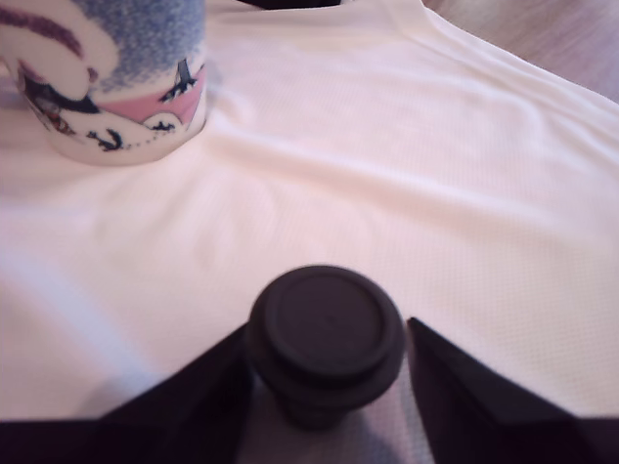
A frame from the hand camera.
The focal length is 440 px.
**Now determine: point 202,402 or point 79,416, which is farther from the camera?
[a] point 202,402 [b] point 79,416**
[b] point 79,416

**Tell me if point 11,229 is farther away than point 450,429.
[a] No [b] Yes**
[b] Yes

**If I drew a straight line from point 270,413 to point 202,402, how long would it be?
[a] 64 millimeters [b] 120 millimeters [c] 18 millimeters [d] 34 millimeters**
[d] 34 millimeters

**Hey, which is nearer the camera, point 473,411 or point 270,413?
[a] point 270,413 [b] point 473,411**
[b] point 473,411

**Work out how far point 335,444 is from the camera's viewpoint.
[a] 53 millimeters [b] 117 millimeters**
[b] 117 millimeters

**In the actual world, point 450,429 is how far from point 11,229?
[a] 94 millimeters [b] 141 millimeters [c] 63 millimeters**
[b] 141 millimeters

